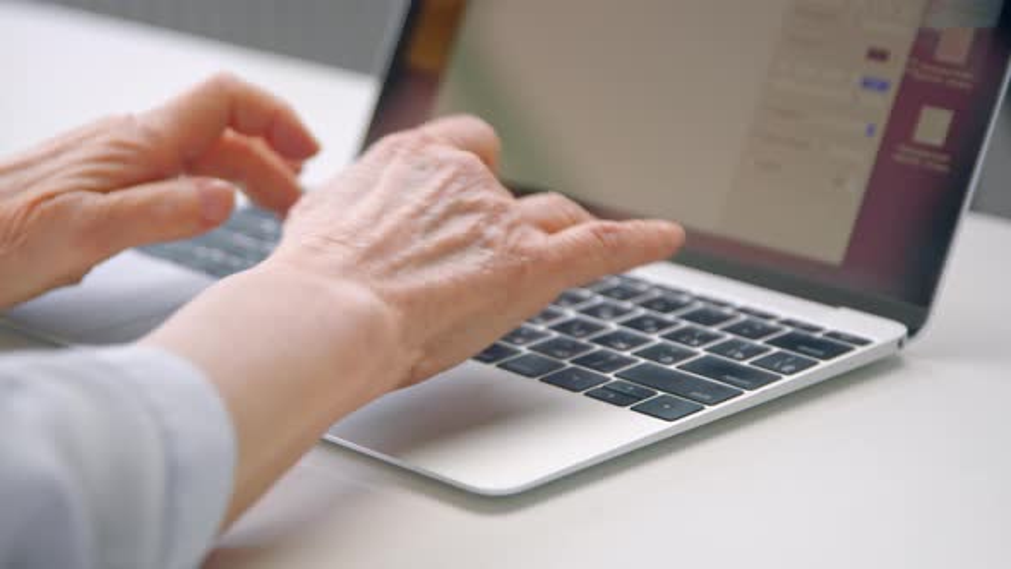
> What is the distance between the camera and the keyboard key at (679, 384)? Round it. Reply in plain English.
Somewhere near 57 cm.
> How far is the keyboard key at (679, 384) to the laptop keyboard at (598, 331)? Round it. Reply in plain English.
That's roughly 6 cm.
> What depth does the camera see the laptop keyboard at (598, 331) at? Round it. Reply in plain English.
Depth: 62 cm.
> how far is it point (547, 326) to point (79, 215)
Round it. Reply in plain English.
It's about 16 cm.
> Along the viewing direction, how far away is point (924, 29)? Round it. Reply in plain English.
The camera is 64 cm from point (924, 29).
